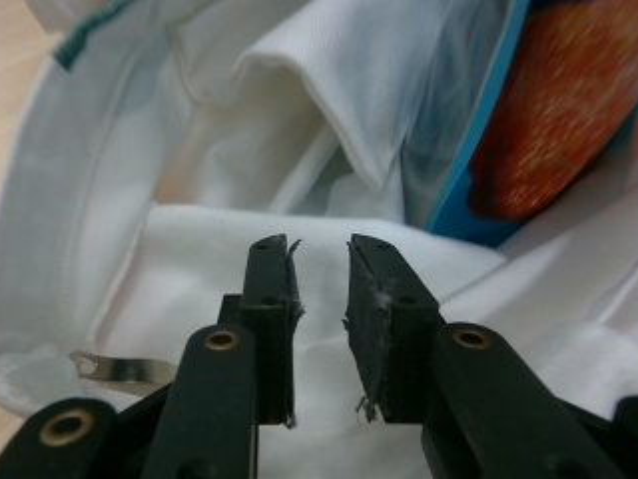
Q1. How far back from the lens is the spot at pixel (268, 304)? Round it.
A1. Roughly 8cm from the viewpoint.

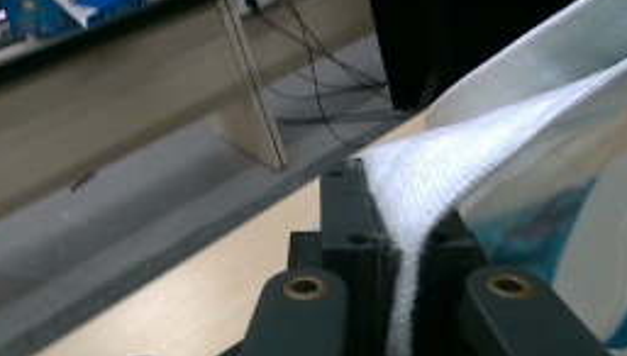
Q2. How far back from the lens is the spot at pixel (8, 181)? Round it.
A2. Roughly 158cm from the viewpoint.

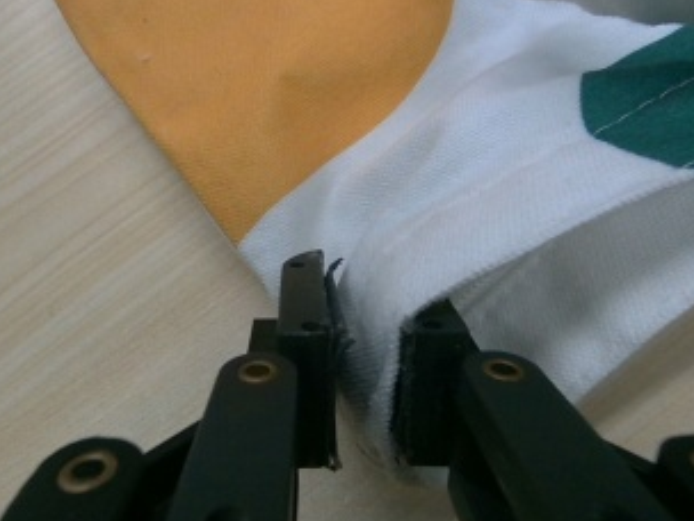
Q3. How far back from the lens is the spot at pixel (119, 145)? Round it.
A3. Roughly 17cm from the viewpoint.

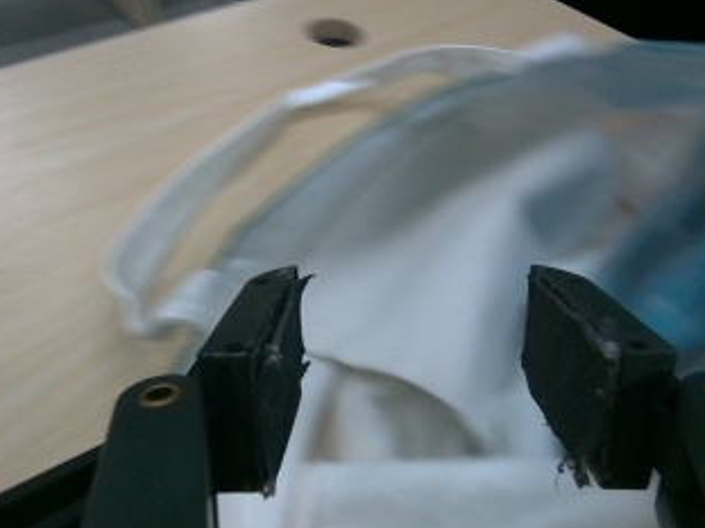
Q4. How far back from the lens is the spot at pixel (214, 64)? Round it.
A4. Roughly 38cm from the viewpoint.

